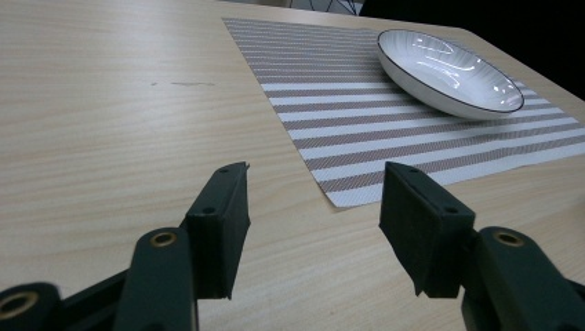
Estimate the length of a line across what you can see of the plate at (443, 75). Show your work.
True size ≈ 17.1 cm
Edges: (378, 43), (514, 111)
Apparent size = sqrt((514 - 378)^2 + (111 - 43)^2) = 152 px
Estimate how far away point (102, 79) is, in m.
0.237
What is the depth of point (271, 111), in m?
0.263
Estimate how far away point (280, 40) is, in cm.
36.8
